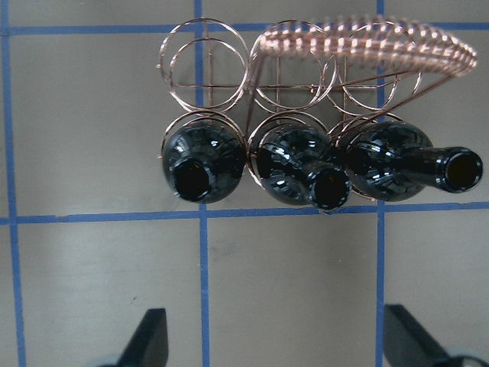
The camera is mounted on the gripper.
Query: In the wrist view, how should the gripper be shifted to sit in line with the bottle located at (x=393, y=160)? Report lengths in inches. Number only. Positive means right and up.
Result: (4.3, 2.6)
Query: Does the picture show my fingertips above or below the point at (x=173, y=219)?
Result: below
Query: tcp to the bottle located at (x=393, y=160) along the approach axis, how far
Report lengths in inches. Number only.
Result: 5.5
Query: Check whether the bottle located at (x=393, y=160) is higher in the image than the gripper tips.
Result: yes
